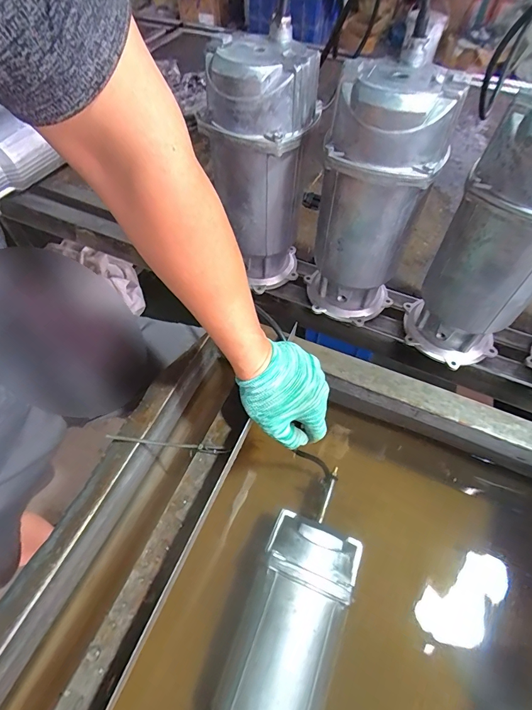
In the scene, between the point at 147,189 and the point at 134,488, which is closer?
the point at 147,189

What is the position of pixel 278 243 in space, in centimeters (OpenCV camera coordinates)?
(1.8, -16.1, 52.7)

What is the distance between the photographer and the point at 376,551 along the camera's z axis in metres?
0.545

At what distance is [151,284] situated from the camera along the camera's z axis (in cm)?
158.9

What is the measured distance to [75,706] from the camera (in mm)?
317

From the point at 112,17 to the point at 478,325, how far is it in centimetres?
45.4

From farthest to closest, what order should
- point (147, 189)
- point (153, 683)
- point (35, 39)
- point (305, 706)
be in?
1. point (153, 683)
2. point (305, 706)
3. point (147, 189)
4. point (35, 39)

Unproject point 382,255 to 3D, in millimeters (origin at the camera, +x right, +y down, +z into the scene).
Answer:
(149, -126, 462)

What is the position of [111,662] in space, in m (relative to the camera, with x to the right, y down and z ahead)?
(-0.142, 0.282, 0.332)

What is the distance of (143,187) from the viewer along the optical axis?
9.68 inches

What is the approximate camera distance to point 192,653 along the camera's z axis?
18.90 inches

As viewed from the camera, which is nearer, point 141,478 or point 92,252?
point 141,478

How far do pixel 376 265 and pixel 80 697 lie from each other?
543mm

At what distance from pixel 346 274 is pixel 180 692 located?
577 millimetres

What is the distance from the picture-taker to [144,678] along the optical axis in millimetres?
454

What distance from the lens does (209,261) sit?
298mm

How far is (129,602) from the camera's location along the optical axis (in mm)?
357

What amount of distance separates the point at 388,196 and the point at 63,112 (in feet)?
1.011

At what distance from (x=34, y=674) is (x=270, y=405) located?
0.420 m

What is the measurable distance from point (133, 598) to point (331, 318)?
0.431 meters

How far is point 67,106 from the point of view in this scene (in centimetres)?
20.4

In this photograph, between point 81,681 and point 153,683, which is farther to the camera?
point 153,683

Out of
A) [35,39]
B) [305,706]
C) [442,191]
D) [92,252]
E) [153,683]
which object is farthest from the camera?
[92,252]
